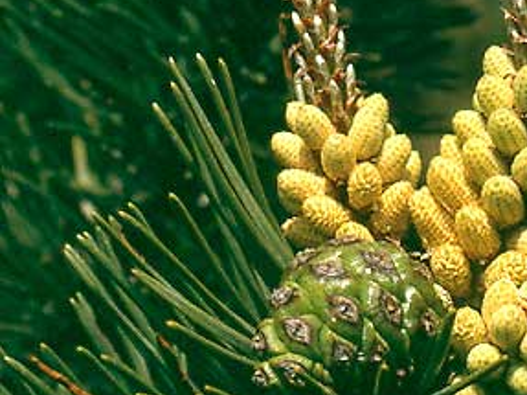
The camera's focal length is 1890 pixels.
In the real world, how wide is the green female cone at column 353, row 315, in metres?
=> 0.019 metres.
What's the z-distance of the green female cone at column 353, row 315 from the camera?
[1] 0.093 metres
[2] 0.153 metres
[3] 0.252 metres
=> [3]
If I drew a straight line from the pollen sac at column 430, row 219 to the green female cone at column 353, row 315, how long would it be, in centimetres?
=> 2.2 centimetres.
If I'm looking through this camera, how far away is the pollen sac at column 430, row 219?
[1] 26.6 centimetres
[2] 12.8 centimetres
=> [1]
